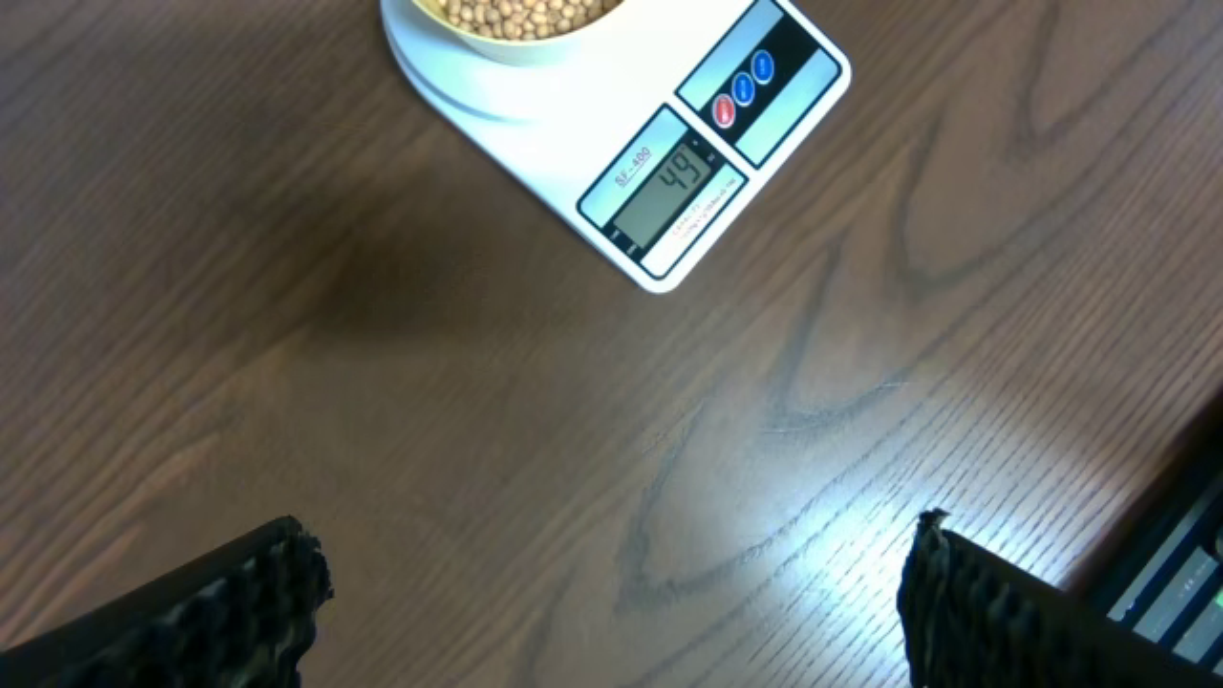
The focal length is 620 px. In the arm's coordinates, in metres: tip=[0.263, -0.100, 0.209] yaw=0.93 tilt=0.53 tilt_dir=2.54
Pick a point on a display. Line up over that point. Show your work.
Display: at (681, 174)
Spot straight below the gripper: (623, 445)
Offset right in the picture ≈ 0.027 m
Offset up in the picture ≈ 0.131 m
Picture right, in the arm's axes = (cos(yaw), sin(yaw)) = (cos(0.93), sin(0.93)) = (0.598, 0.802)
Picture up, in the arm's axes = (-sin(yaw), cos(yaw)) = (-0.802, 0.598)
Move = offset right * picture right + offset up * picture up = 0.027 * (0.598, 0.802) + 0.131 * (-0.802, 0.598) = (-0.089, 0.100) m
Target = tip + move = (0.263, -0.100) + (-0.089, 0.100) = (0.174, 0.000) m
Distance to move = sqrt((-0.089)^2 + 0.100^2) = 0.134 m
Lined up to begin with (within 0.02 m)? 0.134 >= 0.02, so no
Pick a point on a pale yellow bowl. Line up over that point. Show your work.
Pale yellow bowl: at (545, 50)
Spot straight below the gripper: (623, 445)
Offset right in the picture ≈ -0.033 m
Offset up in the picture ≈ 0.164 m
Picture right, in the arm's axes = (cos(yaw), sin(yaw)) = (cos(0.93), sin(0.93)) = (0.598, 0.802)
Picture up, in the arm's axes = (-sin(yaw), cos(yaw)) = (-0.802, 0.598)
Move = offset right * picture right + offset up * picture up = -0.033 * (0.598, 0.802) + 0.164 * (-0.802, 0.598) = (-0.151, 0.072) m
Target = tip + move = (0.263, -0.100) + (-0.151, 0.072) = (0.112, -0.028) m
Distance to move = sqrt((-0.151)^2 + 0.072^2) = 0.167 m
Lined up to begin with (within 0.02 m)? 0.167 >= 0.02, so no
